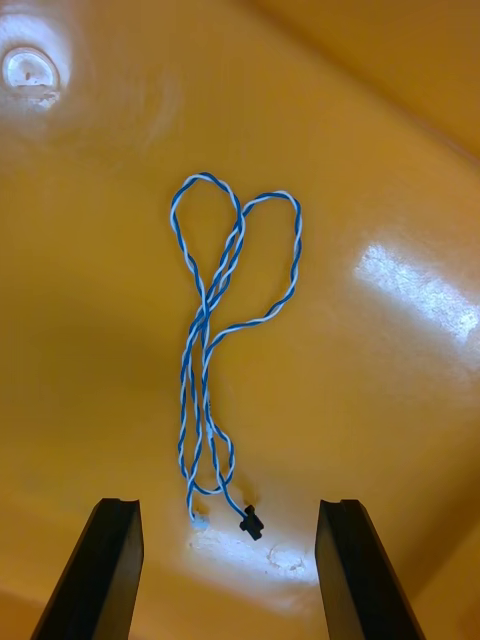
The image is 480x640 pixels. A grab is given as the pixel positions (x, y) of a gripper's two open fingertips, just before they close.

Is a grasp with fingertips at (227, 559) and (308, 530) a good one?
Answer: No

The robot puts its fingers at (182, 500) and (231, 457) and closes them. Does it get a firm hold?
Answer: No

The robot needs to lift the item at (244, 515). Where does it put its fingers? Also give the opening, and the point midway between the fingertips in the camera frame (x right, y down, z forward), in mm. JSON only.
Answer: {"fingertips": [[207, 534], [292, 494]], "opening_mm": 43, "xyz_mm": [8, 88, 176]}

